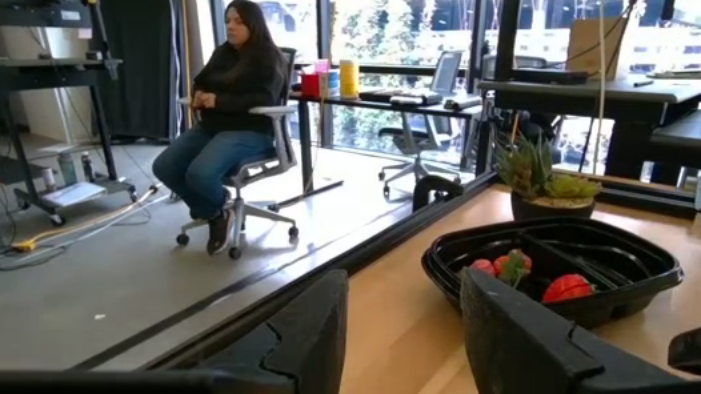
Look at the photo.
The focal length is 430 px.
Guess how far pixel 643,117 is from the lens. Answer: 908 mm
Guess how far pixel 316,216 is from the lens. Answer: 2906 mm
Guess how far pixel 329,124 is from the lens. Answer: 3823 mm
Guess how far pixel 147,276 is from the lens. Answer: 2176 mm
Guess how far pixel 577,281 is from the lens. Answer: 376 mm
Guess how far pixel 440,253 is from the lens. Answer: 439 mm
